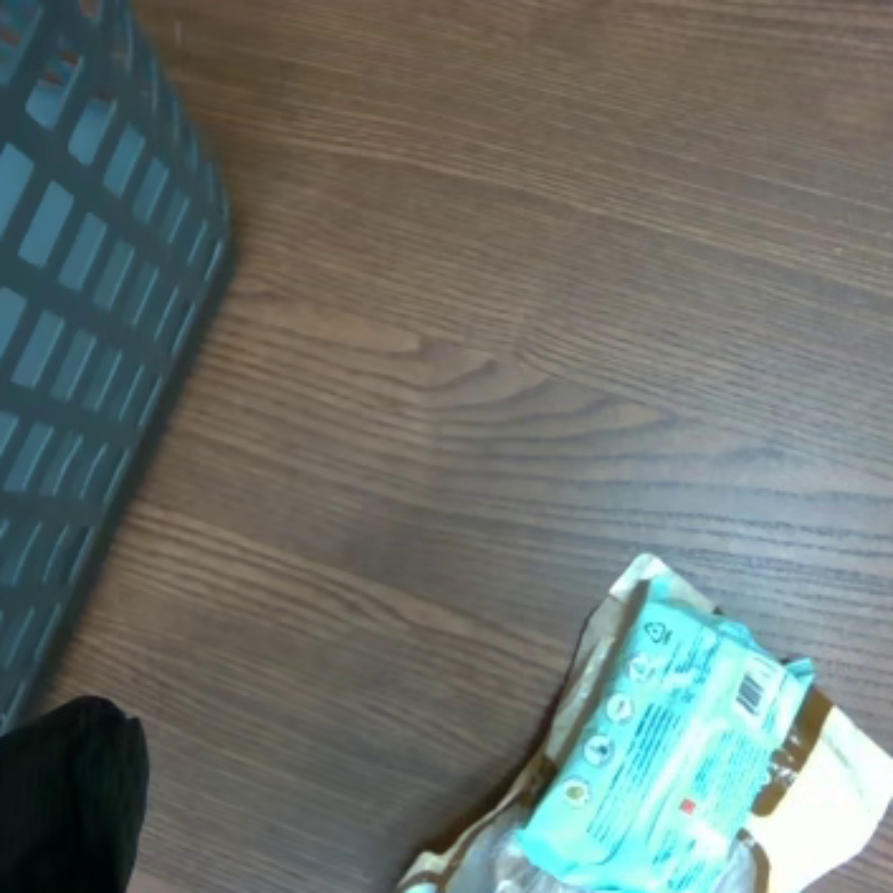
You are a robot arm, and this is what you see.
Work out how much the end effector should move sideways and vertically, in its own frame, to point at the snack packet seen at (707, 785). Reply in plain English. The in-plane displacement from the gripper axis to the snack packet seen at (707, 785) amounts to 0.073 meters right and 0.193 meters down.
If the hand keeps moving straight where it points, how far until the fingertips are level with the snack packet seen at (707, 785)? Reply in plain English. Along the gripper's pointing direction, the snack packet seen at (707, 785) lies ahead of the fingertips by 0.169 meters.
